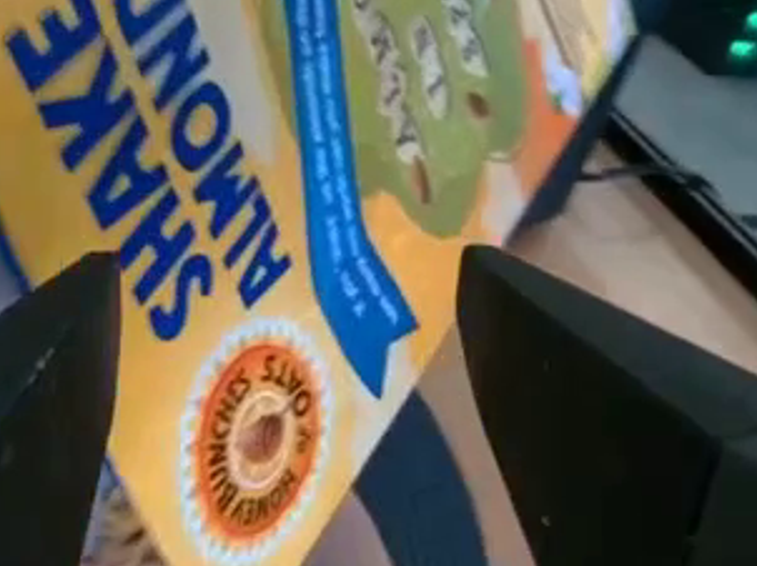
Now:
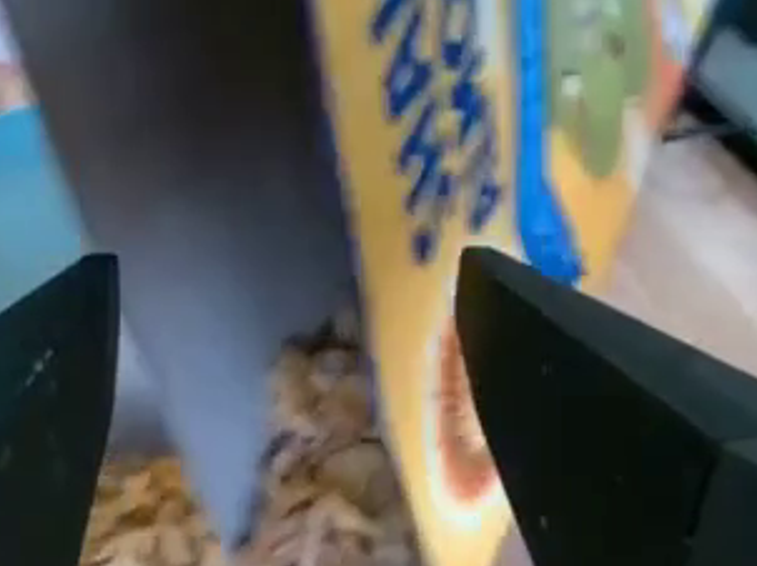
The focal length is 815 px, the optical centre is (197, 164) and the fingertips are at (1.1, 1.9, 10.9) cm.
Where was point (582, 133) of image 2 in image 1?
[423, 194]
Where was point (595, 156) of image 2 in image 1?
[441, 214]
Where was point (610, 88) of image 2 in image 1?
[465, 148]
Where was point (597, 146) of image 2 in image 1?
[445, 204]
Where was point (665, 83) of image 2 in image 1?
[552, 134]
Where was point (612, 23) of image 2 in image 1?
[476, 84]
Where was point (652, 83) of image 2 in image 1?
[531, 136]
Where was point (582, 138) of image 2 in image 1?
[423, 199]
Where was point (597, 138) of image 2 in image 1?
[446, 197]
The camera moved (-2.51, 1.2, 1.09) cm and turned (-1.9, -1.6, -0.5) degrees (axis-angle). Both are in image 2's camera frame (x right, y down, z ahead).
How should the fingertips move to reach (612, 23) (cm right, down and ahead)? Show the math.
Same point in image 1: (476, 84)
Lens distortion: small
Without the rotation = (476, 84) rotated by (1.9, 1.6, 0.5) degrees = (504, 58)
Disparity in x = 504 − 612 = -108 px
Pixels from centre = 504 − 197 = 307 px
Depth = (focal length × move right − pixels from centre × move ahead) / disparity = (815 × (-2.51) − 307 × 1.09) / (-108) = (-2045.65 − 334.63) / (-108) = -2380.28 / (-108) = 22.0 cm
Right of the camera = (x − centre x) × depth / focal length = (612 − 197) × 22.0 / 815 = 11.2 cm
Down from the camera = (y − centre y) × depth / focal length = (23 − 164) × 22.0 / 815 = -3.8 cm
Offset = (right, down, depth) − fingertips = (11.2, -3.8, 22.0) − (1.1, 1.9, 10.9) = (10.1, -5.7, 11.1) cm
Between the fingers? no
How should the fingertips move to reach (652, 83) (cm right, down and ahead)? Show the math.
Same point in image 1: (531, 136)
Lens distortion: small
Without the rotation = (531, 136) rotated by (1.9, 1.6, 0.5) degrees = (559, 111)
Disparity in x = 559 − 652 = -93 px
Pixels from centre = 559 − 197 = 362 px
Depth = (focal length × move right − pixels from centre × move ahead) / disparity = (815 × (-2.51) − 362 × 1.09) / (-93) = (-2045.65 − 394.58) / (-93) = -2440.23 / (-93) = 26.2 cm
Right of the camera ≈ 14.8 cm
Down from the camera ≈ -2.6 cm
Offset = (right, down, depth) − fingertips = (14.8, -2.6, 26.2) − (1.1, 1.9, 10.9) = (13.7, -4.5, 15.3) cm
Between the fingers? no
